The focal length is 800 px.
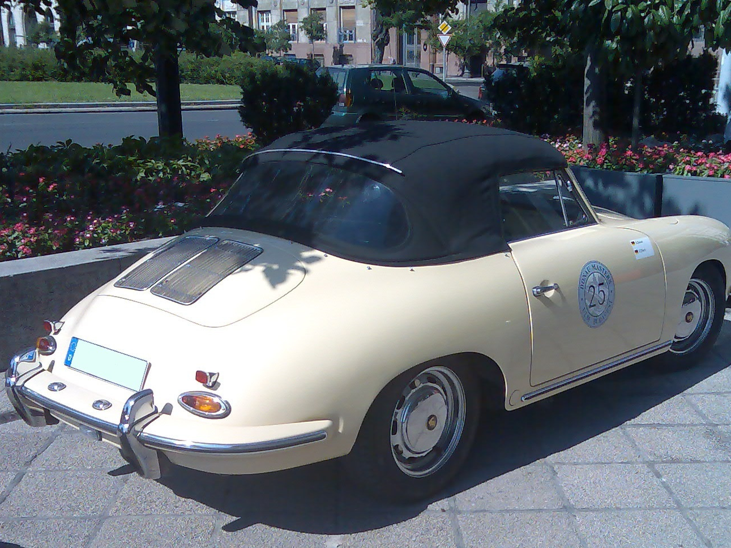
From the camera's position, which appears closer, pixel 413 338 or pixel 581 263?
pixel 413 338

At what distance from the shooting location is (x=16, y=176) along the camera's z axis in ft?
22.0

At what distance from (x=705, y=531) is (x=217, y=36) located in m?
4.31

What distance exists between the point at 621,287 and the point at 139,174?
4.59m

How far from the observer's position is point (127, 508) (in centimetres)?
358

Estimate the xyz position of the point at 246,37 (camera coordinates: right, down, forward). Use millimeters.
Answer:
(-862, -1711, 5779)

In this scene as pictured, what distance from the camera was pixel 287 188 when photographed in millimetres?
3922

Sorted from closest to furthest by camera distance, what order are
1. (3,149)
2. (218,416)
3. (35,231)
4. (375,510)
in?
(218,416) → (375,510) → (35,231) → (3,149)

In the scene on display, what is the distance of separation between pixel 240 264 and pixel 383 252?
2.04 ft

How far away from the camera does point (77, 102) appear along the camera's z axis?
27.2 meters

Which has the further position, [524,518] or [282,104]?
[282,104]

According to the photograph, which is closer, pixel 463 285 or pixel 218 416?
pixel 218 416

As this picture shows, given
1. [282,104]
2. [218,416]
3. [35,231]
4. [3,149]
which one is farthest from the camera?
[3,149]

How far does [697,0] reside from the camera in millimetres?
6867

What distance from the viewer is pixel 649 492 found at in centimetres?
365

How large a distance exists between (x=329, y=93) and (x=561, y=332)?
8152mm

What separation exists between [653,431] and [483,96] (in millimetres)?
19003

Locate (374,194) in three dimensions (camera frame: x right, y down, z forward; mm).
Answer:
(41, -361, 3625)

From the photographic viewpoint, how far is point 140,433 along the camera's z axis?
117 inches

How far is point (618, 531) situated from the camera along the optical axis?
334 cm

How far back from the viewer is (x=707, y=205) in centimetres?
638

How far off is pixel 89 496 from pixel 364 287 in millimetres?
1629

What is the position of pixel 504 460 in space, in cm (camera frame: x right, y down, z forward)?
(70, 93, 399)
